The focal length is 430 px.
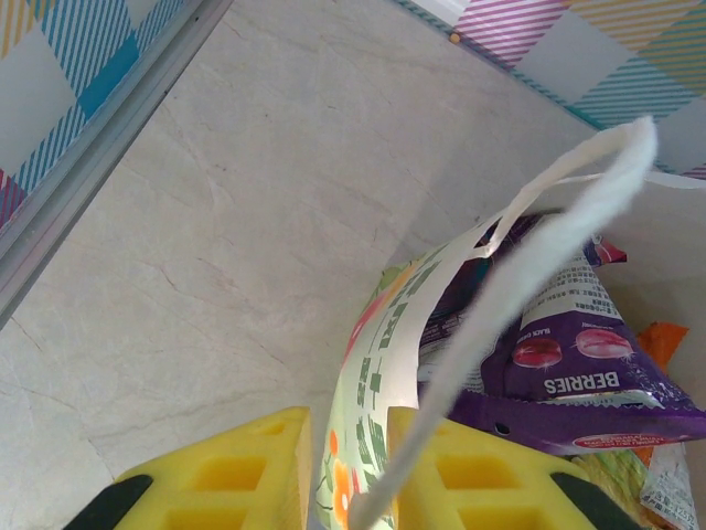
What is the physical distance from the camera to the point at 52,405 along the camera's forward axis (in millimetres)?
303

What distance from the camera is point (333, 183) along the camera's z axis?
405 mm

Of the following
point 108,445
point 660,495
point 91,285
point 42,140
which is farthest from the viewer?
point 42,140

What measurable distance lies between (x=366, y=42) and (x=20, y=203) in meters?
0.364

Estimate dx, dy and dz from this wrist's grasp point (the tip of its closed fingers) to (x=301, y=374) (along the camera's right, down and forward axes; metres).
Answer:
(-0.038, 0.054, 0.263)

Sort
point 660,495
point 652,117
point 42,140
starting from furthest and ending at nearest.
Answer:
point 652,117 > point 42,140 > point 660,495

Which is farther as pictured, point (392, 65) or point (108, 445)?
point (392, 65)

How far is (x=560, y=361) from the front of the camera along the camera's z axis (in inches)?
6.19

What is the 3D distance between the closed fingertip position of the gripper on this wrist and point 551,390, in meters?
0.098

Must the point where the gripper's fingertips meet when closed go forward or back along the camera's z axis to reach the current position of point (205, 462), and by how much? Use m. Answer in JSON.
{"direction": "back", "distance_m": 0.024}

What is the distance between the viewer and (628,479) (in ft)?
0.582

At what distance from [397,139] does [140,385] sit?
1.050 feet

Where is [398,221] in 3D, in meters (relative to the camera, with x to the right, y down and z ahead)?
(0.050, -0.043, 0.415)

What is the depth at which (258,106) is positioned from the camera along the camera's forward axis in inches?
15.87

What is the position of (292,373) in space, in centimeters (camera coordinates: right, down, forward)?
(-4.4, 8.7, 35.4)

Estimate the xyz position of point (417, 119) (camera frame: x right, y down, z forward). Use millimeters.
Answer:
(74, -152, 449)

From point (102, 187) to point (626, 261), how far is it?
1.221 ft

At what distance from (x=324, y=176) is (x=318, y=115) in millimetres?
64

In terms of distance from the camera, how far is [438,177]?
17.28 inches

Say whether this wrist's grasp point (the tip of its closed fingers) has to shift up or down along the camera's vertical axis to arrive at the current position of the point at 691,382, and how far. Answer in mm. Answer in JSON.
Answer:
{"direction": "down", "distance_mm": 30}

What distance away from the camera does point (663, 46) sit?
0.434 m

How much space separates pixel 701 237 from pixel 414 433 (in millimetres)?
185

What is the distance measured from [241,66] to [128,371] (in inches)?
11.34

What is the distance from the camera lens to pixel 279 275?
0.371m

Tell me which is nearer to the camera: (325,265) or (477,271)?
(477,271)

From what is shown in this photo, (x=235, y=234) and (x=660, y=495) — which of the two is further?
(x=235, y=234)

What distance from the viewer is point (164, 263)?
347 mm
